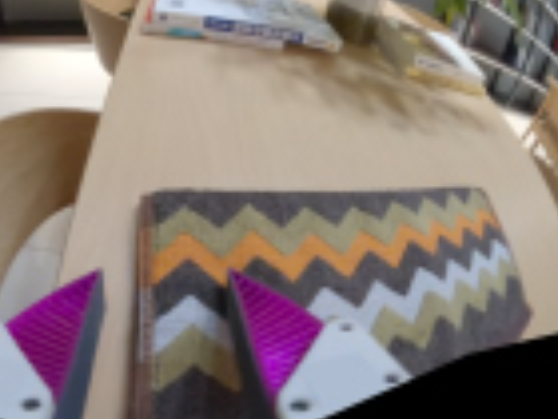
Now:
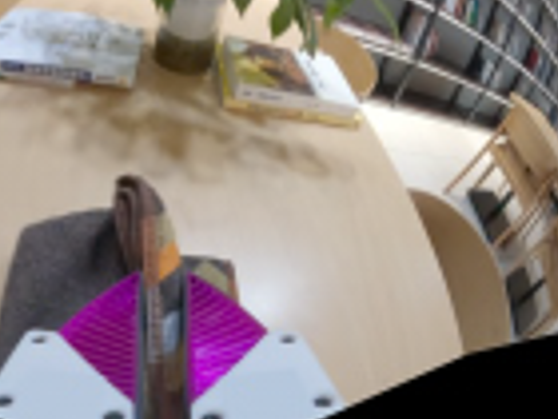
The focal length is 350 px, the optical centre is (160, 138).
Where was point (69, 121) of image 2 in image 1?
[303, 80]
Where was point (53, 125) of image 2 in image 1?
[291, 83]
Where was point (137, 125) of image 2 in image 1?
[359, 86]
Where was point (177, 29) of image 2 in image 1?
[352, 2]
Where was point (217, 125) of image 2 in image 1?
[409, 89]
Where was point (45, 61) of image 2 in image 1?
[255, 21]
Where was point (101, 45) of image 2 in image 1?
[291, 11]
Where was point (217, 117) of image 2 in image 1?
[404, 83]
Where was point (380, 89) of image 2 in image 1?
hidden
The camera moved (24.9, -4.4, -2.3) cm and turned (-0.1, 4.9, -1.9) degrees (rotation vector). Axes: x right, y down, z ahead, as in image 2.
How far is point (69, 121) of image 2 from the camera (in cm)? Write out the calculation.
In image 1: (303, 80)
Lens distortion: too large to triangulate
Depth ≈ 41.9 cm
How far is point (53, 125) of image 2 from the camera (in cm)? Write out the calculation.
In image 1: (291, 83)
Lens distortion: too large to triangulate
Depth ≈ 41.0 cm
